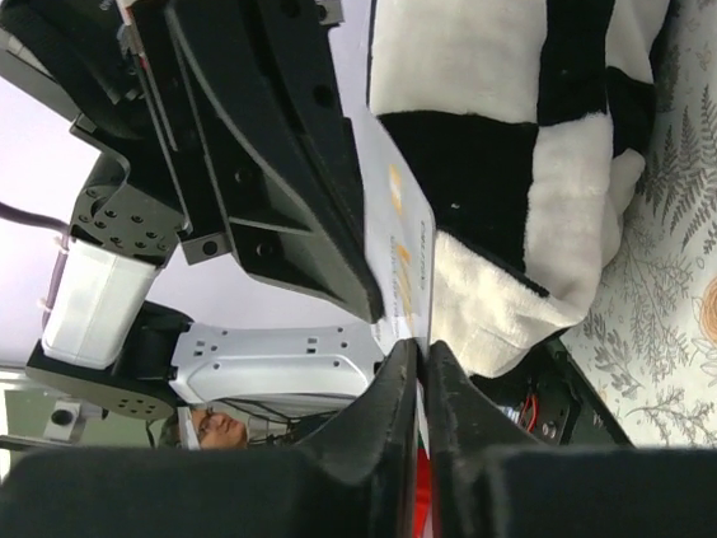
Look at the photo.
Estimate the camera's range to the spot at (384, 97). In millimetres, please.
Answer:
355
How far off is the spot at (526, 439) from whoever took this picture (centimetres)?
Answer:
7.8
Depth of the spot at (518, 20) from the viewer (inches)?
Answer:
12.8
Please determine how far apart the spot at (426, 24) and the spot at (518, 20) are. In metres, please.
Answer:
0.056
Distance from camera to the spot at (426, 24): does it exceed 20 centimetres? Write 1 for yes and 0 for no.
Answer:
1
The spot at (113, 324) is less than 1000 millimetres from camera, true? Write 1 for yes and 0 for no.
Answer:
1
